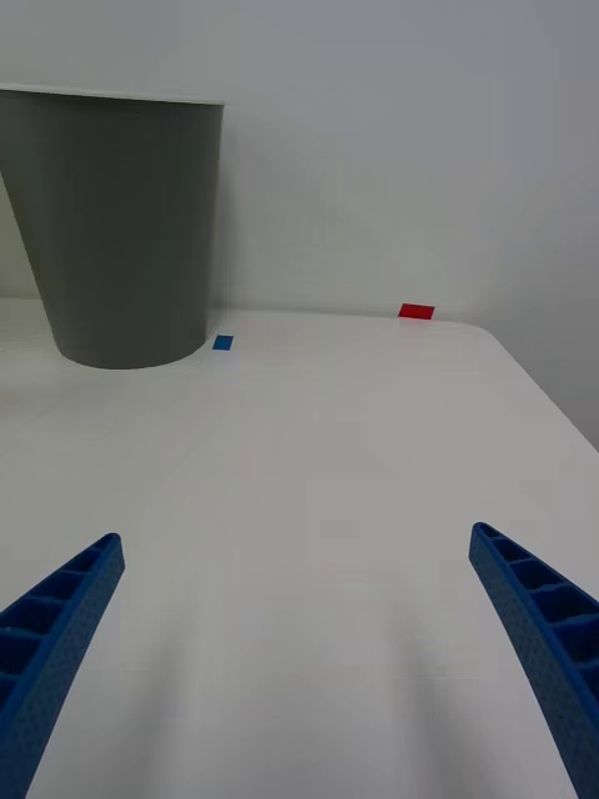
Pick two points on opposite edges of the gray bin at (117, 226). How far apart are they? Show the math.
Actual span ≈ 23.0 cm
Edges: (93, 365), (111, 97)
Span in pixels = √((111 - 93)² + (365 - 97)²) = 269 px
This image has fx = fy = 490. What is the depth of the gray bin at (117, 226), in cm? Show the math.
Distance = focal length × actual span / span in pixels = 490 × 23.0 / 269 = 41.9 cm
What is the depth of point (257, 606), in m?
0.260
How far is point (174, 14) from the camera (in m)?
0.467
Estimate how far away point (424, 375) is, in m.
0.506
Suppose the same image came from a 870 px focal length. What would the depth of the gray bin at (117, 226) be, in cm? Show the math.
Distance = focal length × actual span / span in pixels = 870 × 23.0 / 269 = 74.4 cm
